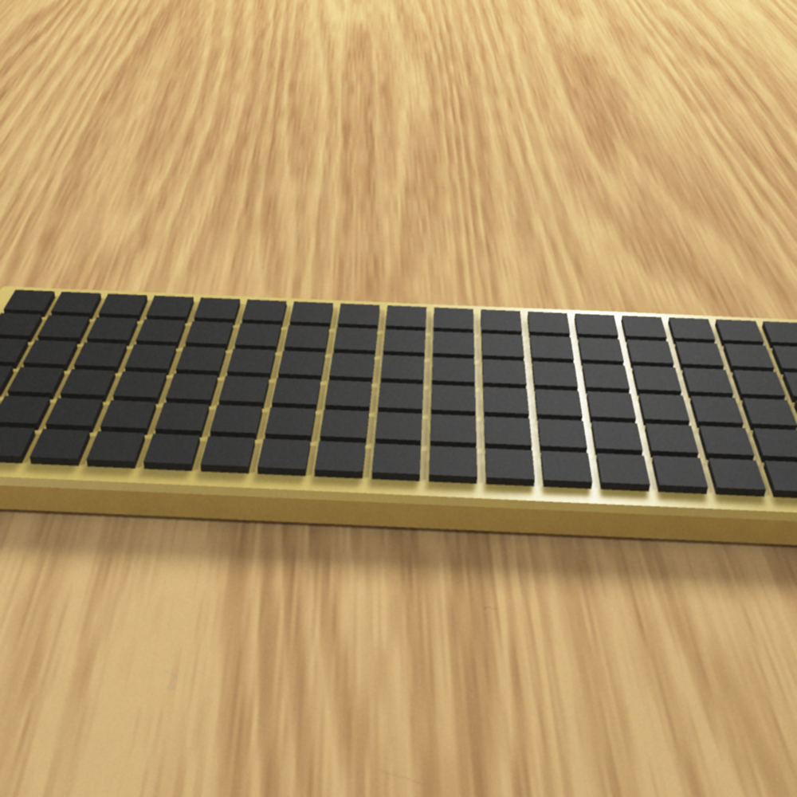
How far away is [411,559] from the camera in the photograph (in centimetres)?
39.6

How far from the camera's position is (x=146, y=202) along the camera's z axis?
2.000 ft

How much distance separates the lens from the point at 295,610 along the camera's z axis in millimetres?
375

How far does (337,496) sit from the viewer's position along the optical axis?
0.401 m

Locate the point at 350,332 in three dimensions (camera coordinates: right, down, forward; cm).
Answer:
(-1.9, -2.6, 47.9)

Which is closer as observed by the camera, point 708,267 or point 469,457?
point 469,457

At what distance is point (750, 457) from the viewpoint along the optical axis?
419 millimetres

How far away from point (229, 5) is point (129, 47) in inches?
4.43

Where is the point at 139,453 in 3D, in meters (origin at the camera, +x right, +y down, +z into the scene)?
(-0.088, 0.018, 0.414)

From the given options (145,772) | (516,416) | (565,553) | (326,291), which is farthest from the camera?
(326,291)

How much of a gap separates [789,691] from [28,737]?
214mm

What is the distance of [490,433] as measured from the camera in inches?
16.73

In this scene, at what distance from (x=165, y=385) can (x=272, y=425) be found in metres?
0.051

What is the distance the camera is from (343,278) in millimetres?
550

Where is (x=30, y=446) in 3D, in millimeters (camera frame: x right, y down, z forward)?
(-125, 16, 417)

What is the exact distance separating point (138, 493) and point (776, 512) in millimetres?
209

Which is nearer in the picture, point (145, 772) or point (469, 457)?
point (145, 772)

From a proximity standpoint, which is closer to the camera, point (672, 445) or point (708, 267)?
point (672, 445)

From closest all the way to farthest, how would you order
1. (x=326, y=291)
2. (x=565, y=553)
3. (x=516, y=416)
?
(x=565, y=553) < (x=516, y=416) < (x=326, y=291)

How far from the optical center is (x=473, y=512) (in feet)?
1.316

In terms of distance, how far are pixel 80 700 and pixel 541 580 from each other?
0.144 metres

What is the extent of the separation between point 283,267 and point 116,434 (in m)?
0.162

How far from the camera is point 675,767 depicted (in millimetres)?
329
